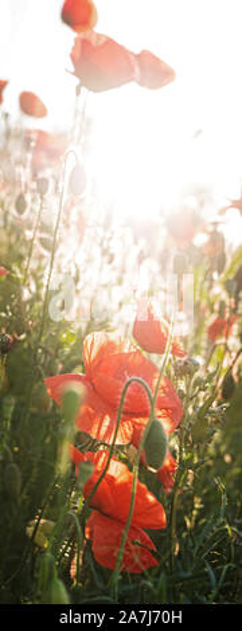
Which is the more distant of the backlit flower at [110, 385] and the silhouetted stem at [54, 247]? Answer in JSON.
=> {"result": "silhouetted stem"}
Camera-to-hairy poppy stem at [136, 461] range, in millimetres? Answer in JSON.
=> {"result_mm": 378}
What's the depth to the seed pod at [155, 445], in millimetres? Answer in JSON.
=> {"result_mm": 394}
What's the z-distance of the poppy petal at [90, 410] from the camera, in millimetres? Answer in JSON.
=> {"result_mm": 440}
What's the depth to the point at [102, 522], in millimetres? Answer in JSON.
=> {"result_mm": 452}
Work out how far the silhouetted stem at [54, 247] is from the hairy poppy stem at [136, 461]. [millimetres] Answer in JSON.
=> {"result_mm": 180}
